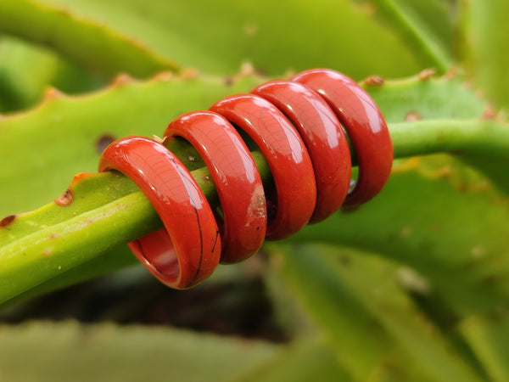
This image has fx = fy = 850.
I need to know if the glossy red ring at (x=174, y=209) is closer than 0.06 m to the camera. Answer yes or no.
No.
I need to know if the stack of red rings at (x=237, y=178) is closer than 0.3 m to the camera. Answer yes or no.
Yes.
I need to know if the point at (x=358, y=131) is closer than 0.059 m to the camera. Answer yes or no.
No.
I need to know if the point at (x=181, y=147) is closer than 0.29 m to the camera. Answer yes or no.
Yes.
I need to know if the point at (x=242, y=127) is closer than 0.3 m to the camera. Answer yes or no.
Yes.
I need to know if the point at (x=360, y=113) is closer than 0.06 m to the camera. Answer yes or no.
No.
